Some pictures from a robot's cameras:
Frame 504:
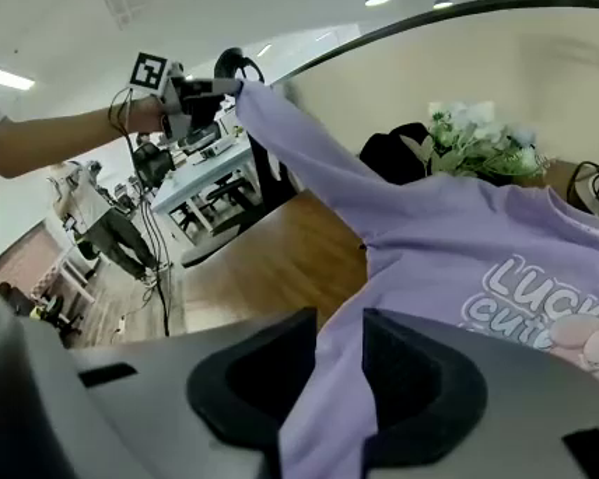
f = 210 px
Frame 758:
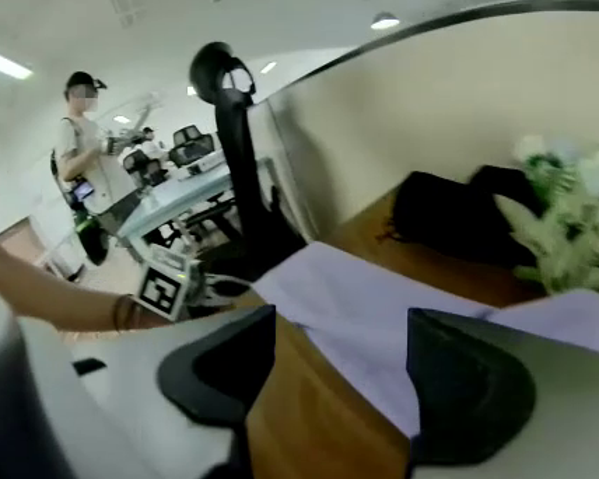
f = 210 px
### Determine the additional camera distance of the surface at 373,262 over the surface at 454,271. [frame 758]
59 millimetres

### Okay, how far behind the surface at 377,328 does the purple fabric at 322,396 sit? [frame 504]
63 millimetres

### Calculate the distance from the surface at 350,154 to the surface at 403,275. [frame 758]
392 millimetres

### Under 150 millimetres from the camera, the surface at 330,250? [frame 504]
nope

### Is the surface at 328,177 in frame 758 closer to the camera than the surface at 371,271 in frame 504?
nope

